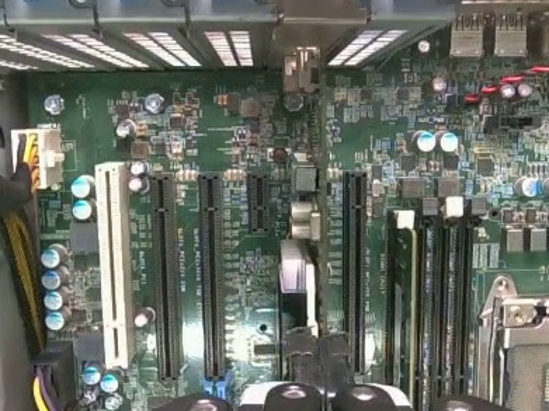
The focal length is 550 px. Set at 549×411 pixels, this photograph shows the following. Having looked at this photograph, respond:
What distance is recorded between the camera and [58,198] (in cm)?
23.5

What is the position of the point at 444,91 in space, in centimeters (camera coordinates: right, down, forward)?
(7.2, -4.8, 23.2)

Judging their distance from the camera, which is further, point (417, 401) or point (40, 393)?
point (417, 401)

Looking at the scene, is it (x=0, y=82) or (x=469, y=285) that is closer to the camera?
(x=0, y=82)

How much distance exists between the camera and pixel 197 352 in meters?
0.246

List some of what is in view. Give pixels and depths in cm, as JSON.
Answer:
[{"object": "green motherboard", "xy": [243, 135], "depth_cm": 23.4}]

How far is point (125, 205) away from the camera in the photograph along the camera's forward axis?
0.232m

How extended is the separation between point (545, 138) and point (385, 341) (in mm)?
113

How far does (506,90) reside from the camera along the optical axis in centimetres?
22.1

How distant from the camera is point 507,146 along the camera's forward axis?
236 millimetres

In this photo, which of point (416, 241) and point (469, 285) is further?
point (469, 285)

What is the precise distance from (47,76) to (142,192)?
0.203 ft

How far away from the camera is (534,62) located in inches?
8.74

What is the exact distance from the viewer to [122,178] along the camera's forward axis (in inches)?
8.96

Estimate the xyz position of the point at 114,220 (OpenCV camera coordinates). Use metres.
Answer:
(-0.065, 0.006, 0.226)

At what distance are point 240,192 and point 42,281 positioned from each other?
0.090m

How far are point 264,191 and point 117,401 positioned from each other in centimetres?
11.4

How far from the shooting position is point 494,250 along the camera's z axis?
0.242m
